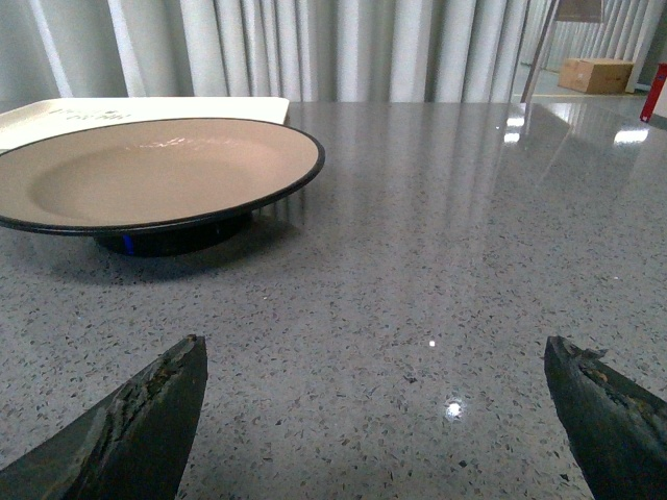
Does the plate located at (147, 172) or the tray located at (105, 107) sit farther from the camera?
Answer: the tray
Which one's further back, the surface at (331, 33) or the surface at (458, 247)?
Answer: the surface at (331, 33)
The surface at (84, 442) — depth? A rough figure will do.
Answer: 64 mm
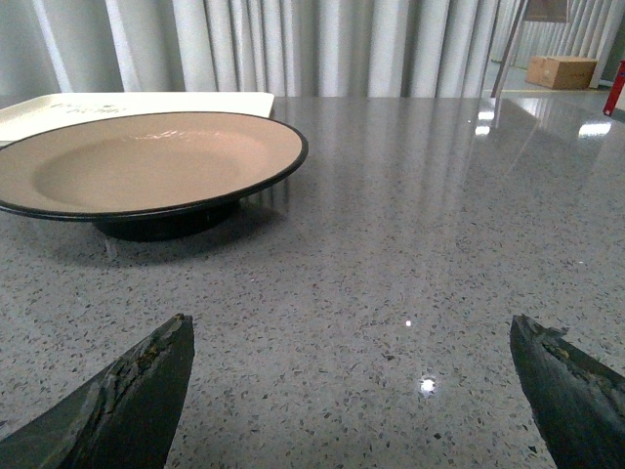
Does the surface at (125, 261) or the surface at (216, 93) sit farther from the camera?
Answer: the surface at (216, 93)
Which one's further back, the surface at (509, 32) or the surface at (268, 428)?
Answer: the surface at (509, 32)
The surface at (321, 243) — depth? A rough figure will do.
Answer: 264 mm
